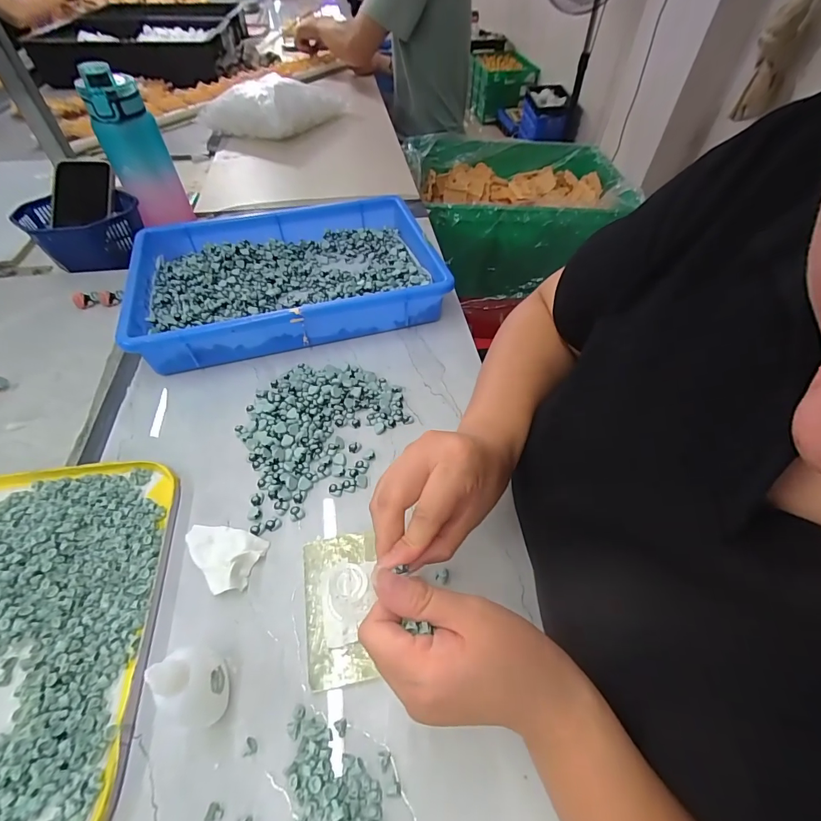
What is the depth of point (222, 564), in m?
0.324
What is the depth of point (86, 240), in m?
0.556
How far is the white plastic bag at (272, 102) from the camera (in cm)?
96.9
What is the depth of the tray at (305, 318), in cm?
52.9
